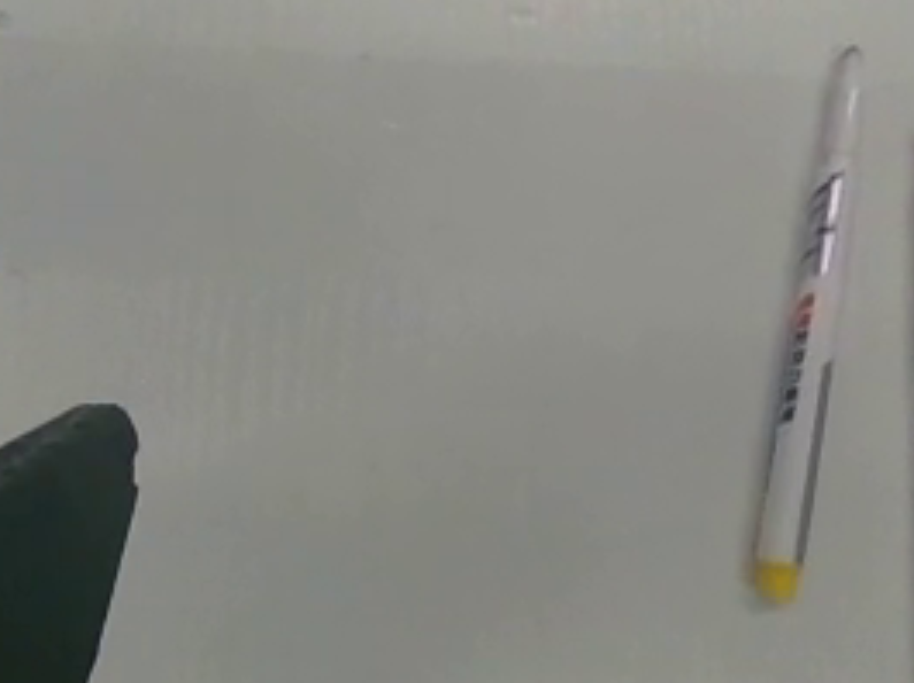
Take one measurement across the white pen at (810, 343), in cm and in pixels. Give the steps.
True size ~ 13.0 cm
Edges: (772, 598), (856, 49)
Size in pixels = sqrt((856 - 772)**2 + (598 - 49)**2) = 555 px
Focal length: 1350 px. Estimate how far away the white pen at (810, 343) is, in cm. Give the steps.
Distance from the camera = focal length * true size / size in pixels = 1350 * 13.0 / 555 = 31.6 cm
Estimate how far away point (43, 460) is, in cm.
12.0
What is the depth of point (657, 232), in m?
0.306
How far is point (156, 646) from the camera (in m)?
0.264
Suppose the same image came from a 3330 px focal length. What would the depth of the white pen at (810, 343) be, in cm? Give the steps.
Distance from the camera = focal length * true size / size in pixels = 3330 * 13.0 / 555 = 78.0 cm
